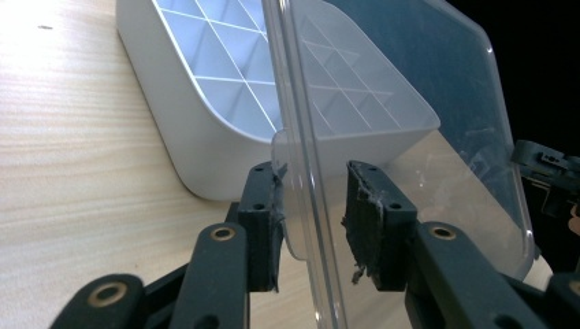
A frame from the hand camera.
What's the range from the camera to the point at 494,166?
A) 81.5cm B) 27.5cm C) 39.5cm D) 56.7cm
B)

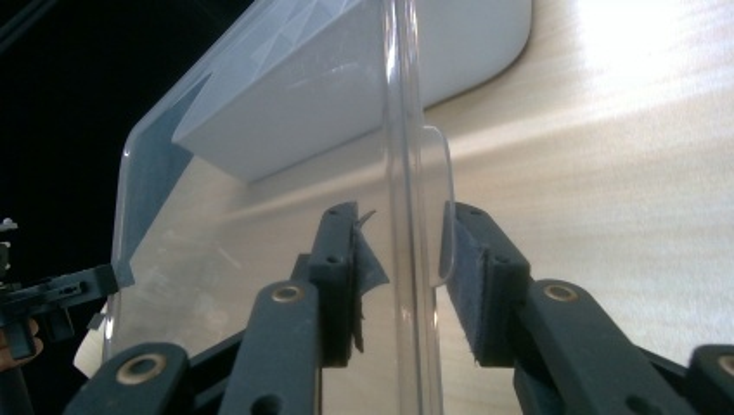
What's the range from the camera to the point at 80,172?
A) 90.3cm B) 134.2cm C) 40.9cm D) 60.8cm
B)

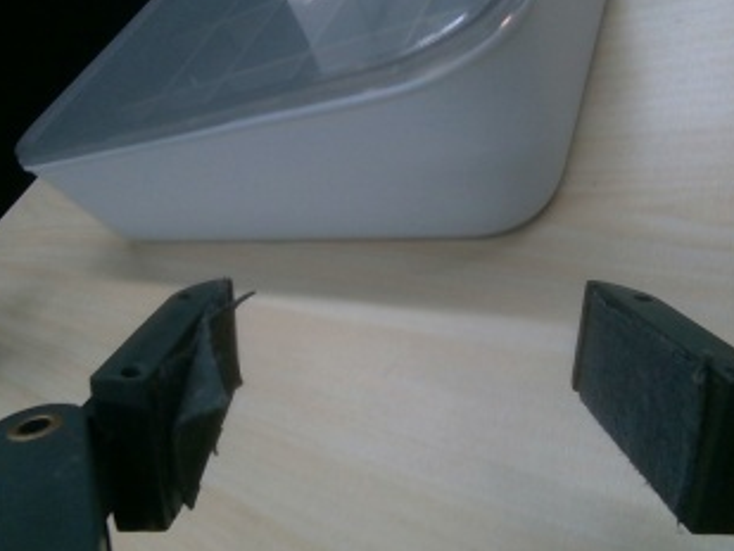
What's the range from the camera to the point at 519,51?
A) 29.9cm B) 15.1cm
B)

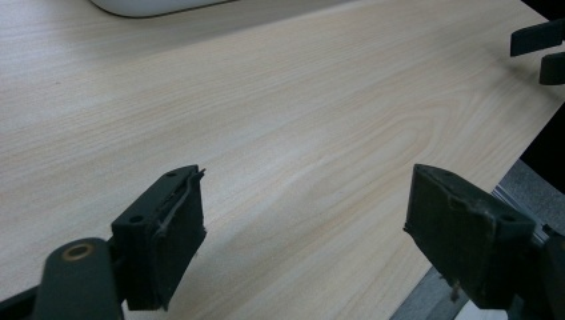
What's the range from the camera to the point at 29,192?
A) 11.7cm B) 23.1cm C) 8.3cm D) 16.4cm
A)

